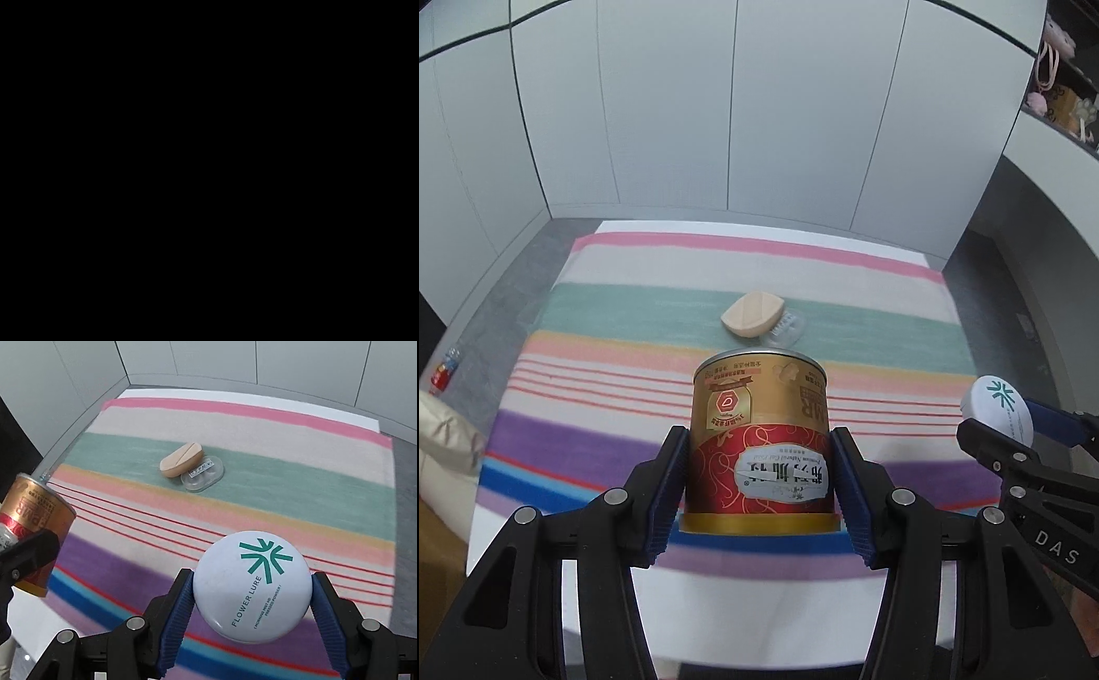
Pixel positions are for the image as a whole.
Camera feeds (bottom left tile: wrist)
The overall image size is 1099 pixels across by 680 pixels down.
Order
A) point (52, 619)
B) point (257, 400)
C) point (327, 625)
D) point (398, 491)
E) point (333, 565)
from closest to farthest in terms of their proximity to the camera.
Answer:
point (327, 625) < point (333, 565) < point (52, 619) < point (257, 400) < point (398, 491)

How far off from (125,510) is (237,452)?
0.576 feet

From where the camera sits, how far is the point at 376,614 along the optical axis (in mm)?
200

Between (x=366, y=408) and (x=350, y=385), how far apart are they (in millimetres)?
131

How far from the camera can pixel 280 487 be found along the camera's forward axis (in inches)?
11.97

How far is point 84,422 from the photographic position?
129.5cm

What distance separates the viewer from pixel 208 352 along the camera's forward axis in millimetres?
1036

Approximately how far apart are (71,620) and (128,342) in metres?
1.469

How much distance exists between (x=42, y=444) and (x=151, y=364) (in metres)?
0.758

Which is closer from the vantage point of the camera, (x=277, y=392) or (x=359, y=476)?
(x=359, y=476)

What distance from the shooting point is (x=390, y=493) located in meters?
0.268

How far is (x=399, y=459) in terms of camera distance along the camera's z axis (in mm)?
815

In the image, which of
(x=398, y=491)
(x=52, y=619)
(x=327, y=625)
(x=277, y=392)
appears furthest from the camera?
(x=277, y=392)

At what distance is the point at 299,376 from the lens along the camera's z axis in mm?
924

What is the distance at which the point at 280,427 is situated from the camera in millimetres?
360

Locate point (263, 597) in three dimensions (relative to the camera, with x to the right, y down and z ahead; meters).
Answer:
(0.023, 0.038, 0.102)

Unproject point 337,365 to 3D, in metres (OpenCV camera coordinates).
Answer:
(0.490, -0.592, 0.780)

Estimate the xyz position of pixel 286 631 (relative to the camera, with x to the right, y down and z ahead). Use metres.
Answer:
(0.032, 0.052, 0.095)

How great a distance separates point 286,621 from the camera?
0.096m

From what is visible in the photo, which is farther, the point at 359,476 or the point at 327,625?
the point at 359,476

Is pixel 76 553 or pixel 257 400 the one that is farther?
pixel 257 400

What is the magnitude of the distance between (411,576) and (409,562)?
4.9 centimetres

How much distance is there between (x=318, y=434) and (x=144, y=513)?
11.00 inches
